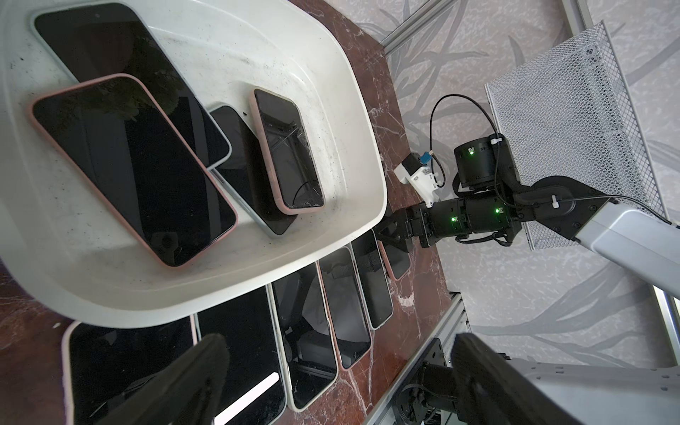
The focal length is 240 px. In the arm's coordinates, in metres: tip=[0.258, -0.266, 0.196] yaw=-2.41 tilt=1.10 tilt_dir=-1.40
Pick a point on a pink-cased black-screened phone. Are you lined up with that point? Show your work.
Pink-cased black-screened phone: at (102, 120)
Spot straight below the gripper: (194, 330)
Error right in the picture ≈ -0.100 m
Error up in the picture ≈ 0.142 m
Picture right, in the arm's axes = (cos(yaw), sin(yaw)) = (cos(-2.41), sin(-2.41)) = (-0.744, -0.668)
Picture up, in the arm's axes = (-sin(yaw), cos(yaw)) = (0.668, -0.744)
Move = error right * picture right + error up * picture up = -0.100 * (-0.744, -0.668) + 0.142 * (0.668, -0.744) = (0.169, -0.039) m
New position = tip + move = (0.258, -0.266) + (0.169, -0.039) = (0.427, -0.305) m
Length of the move = sqrt(0.169^2 + (-0.039)^2) = 0.173 m
Lined up (within 0.02 m)? 0.173 >= 0.02, so no
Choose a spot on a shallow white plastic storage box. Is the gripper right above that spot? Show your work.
Shallow white plastic storage box: at (234, 45)
Spot straight below the gripper: (194, 330)
Error right in the picture ≈ -0.021 m, ignoring height (the point only appears right of the landing spot because of the viewpoint)
Error up in the picture ≈ 0.308 m
Picture right, in the arm's axes = (cos(yaw), sin(yaw)) = (cos(-2.41), sin(-2.41)) = (-0.744, -0.668)
Picture up, in the arm's axes = (-sin(yaw), cos(yaw)) = (0.668, -0.744)
Move = error right * picture right + error up * picture up = -0.021 * (-0.744, -0.668) + 0.308 * (0.668, -0.744) = (0.221, -0.215) m
New position = tip + move = (0.258, -0.266) + (0.221, -0.215) = (0.479, -0.481) m
Length of the move = sqrt(0.221^2 + (-0.215)^2) = 0.308 m
Lined up (within 0.02 m)? 0.308 >= 0.02, so no
